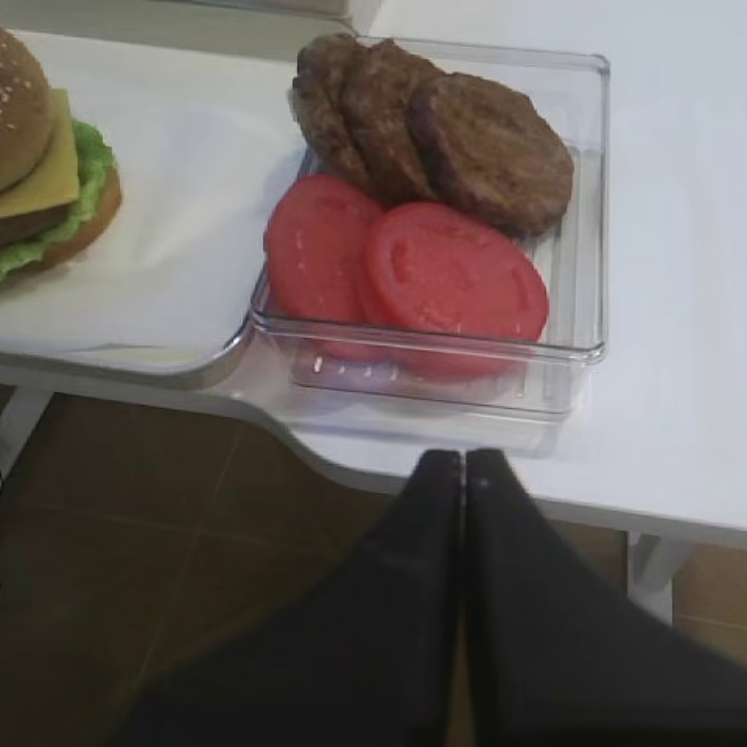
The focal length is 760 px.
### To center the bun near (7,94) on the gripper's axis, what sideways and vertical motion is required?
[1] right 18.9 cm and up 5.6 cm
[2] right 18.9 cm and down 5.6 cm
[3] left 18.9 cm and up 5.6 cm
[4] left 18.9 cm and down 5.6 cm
3

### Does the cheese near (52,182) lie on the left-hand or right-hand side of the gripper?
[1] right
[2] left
2

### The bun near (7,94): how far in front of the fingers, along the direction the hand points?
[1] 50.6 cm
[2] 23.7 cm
2

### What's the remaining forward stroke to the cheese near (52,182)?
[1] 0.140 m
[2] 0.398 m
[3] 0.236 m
3

